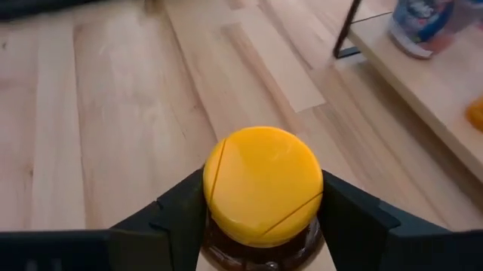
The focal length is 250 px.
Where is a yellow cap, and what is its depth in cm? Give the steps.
Position in the image: (262, 174)
Edges: (263, 126), (263, 247)
Apparent size = 247 - 126 = 121 px
Actual size ≈ 4.8 cm
Depth = focal length * actual size / apparent size = 250 * 4.8 / 121 = 9.9 cm
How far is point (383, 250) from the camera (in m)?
0.061
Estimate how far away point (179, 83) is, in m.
0.303
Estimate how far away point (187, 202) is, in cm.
7.4
